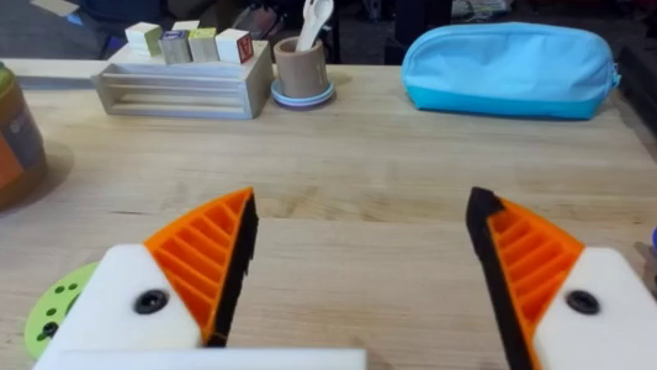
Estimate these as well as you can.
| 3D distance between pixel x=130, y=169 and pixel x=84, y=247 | 0.11 metres |
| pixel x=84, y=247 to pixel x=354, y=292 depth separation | 0.05 metres |
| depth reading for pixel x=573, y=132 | 0.49 metres |
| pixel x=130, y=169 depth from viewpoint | 0.48 metres |
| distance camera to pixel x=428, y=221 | 0.39 metres |
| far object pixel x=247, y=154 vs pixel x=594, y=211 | Pixel x=247, y=154 |
